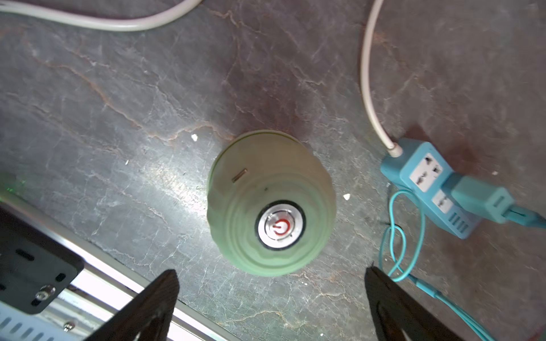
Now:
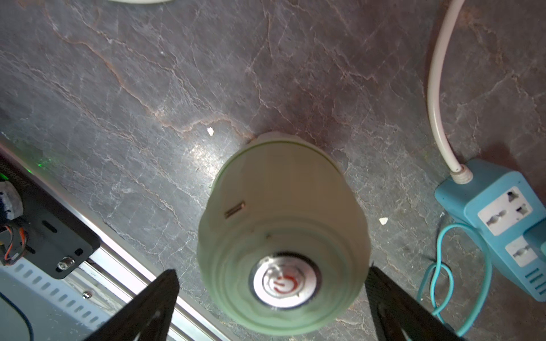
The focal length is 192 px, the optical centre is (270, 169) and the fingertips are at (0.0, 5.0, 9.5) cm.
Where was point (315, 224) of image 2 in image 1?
[297, 176]
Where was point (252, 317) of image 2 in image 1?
[259, 260]
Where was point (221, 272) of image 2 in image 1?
[233, 226]
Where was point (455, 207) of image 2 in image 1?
[394, 175]
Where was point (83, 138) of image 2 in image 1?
[64, 156]
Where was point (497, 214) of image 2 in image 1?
[422, 175]
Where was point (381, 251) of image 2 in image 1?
[348, 223]
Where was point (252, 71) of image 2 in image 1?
[228, 83]
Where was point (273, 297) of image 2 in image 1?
[273, 240]
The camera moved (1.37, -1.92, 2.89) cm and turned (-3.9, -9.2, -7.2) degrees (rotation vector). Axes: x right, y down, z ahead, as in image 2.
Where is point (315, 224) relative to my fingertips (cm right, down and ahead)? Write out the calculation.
In image 1: (297, 176)
Lens distortion: small
Corrected for the turn = (297, 176) rotated by (3.9, 9.2, 7.2) degrees = (329, 168)
Shift in y = 168 - 224 = -56 px
Pixels from centre = 168 - 169 = -1 px
Depth = (focal length * move down - pixels from centre * move ahead) / shift = (192 * (-1.92) - (-1) * 2.89) / (-56) = (-368.64 - (-2.89)) / (-56) = -365.75 / (-56) = 6.5 cm
Right of the camera ≈ 1.5 cm
Down from the camera ≈ 1.7 cm
Offset = (right, down, depth) - fingertips = (1.5, 1.7, 6.5) - (0.0, 5.0, 9.5) = (1.5, -3.3, -3.0) cm
Between the fingers? no
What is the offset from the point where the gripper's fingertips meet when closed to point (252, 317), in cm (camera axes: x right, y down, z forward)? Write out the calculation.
In image 1: (259, 260)
Lens distortion: small
Corrected for the turn = (259, 260) rotated by (3.9, 9.2, 7.2) degrees = (279, 244)
Shift in y = 244 - 317 = -73 px
Pixels from centre = 244 - 169 = 75 px
Depth = (focal length * move down - pixels from centre * move ahead) / shift = (192 * (-1.92) - 75 * 2.89) / (-73) = (-368.64 - 216.75) / (-73) = -585.39 / (-73) = 8.0 cm
Right of the camera ≈ -0.8 cm
Down from the camera ≈ 5.8 cm
Offset = (right, down, depth) - fingertips = (-0.8, 5.8, 8.0) - (0.0, 5.0, 9.5) = (-0.8, 0.8, -1.5) cm
Between the fingers? yes
